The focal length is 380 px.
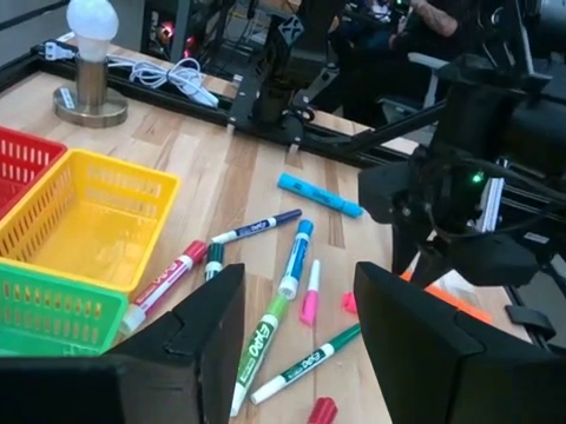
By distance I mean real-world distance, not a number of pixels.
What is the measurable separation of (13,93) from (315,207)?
0.445 meters

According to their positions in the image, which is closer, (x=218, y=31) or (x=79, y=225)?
(x=79, y=225)

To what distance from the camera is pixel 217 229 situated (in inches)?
17.15

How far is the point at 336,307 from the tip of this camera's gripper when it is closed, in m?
0.306

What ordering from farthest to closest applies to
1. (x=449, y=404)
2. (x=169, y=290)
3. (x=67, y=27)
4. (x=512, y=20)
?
(x=67, y=27), (x=169, y=290), (x=512, y=20), (x=449, y=404)

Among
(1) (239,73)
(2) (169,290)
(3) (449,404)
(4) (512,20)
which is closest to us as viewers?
(3) (449,404)

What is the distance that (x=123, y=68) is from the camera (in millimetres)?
623

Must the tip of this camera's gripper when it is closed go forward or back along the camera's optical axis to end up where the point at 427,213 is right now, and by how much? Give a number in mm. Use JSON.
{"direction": "forward", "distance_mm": 211}

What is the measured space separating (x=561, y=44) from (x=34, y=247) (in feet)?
1.488

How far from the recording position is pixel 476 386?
0.056 m

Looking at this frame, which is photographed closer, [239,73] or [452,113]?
[452,113]

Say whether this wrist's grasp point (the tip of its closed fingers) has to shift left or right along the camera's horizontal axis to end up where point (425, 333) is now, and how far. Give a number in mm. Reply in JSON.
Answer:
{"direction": "right", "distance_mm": 20}

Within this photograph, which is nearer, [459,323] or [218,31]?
[459,323]

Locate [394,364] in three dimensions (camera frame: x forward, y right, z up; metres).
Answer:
(0.083, 0.024, -0.033)

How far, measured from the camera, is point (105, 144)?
0.490 meters

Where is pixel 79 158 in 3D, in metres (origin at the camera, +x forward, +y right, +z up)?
(0.372, -0.203, 0.053)

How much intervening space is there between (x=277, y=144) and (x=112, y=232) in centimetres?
32.6

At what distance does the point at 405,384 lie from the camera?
0.257ft

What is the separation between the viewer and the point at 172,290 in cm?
35.3

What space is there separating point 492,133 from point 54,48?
2.025 ft

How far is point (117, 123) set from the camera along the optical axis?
53.0cm

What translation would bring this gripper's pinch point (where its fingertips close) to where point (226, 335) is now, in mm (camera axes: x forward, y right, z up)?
(-32, -17, -5)

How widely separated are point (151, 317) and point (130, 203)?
135 mm

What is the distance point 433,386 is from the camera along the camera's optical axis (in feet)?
0.222

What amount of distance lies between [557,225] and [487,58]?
22.11 inches

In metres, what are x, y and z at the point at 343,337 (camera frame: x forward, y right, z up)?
(0.365, 0.057, -0.120)

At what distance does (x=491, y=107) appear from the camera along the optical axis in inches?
10.95
